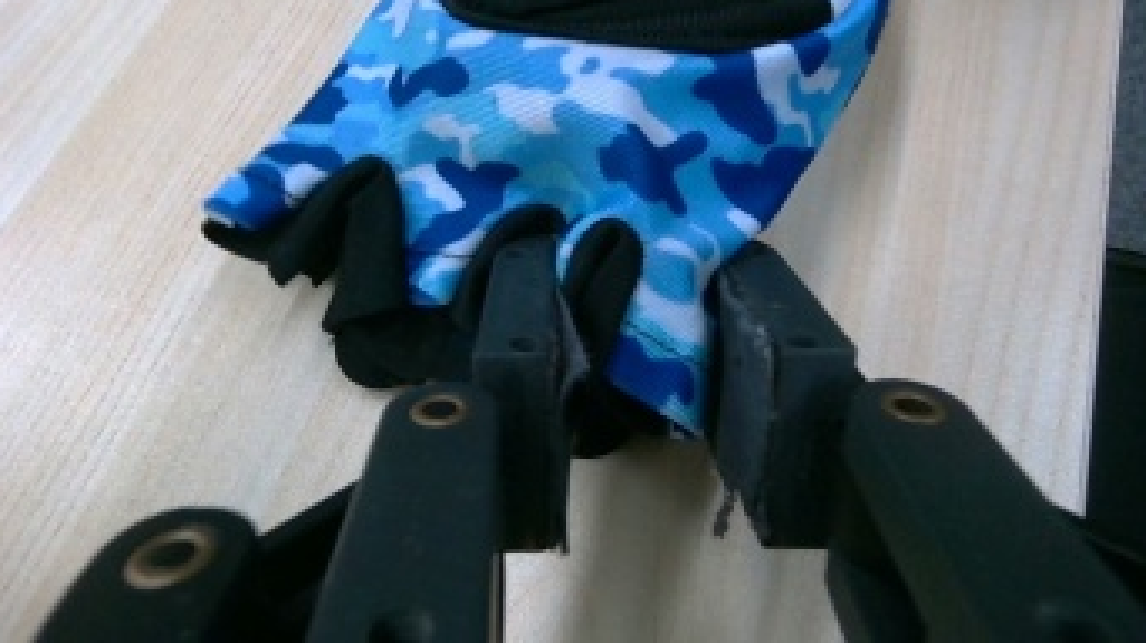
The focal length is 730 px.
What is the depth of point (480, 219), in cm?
9.4
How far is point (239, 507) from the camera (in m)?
0.11
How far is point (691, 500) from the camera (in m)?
0.10
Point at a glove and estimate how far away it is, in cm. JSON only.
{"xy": [584, 92], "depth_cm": 8.5}
